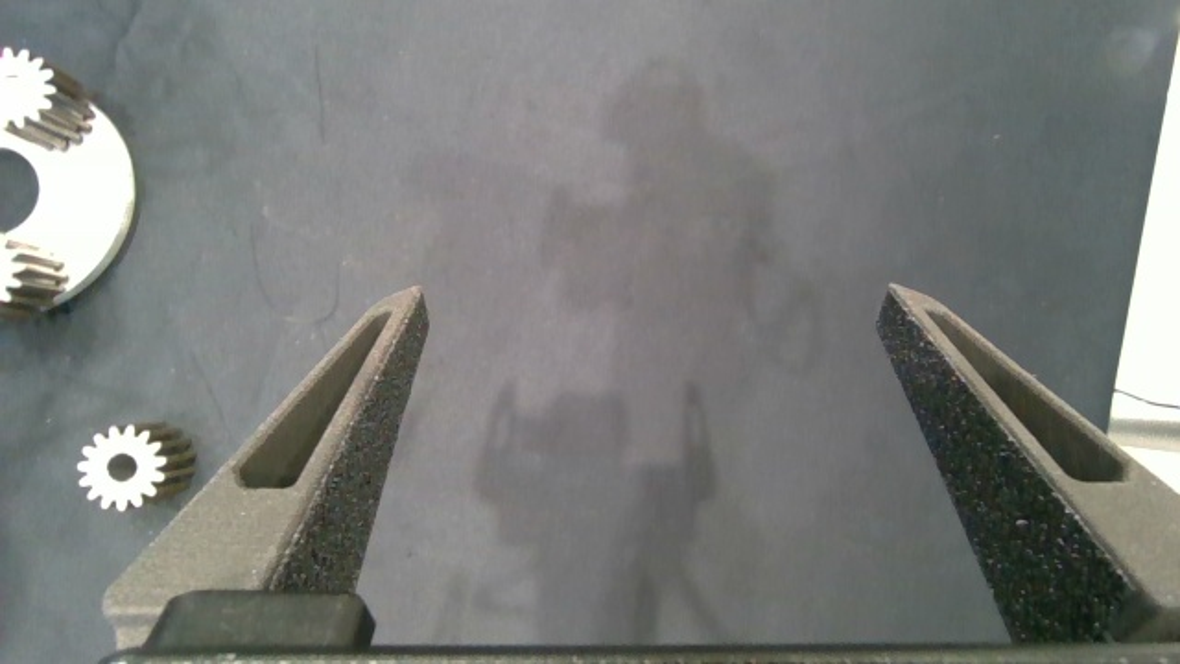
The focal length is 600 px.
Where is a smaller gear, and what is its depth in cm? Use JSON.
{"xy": [137, 467], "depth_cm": 30.9}
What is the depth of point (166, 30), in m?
0.341
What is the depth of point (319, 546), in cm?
7.7
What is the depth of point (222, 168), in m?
0.336
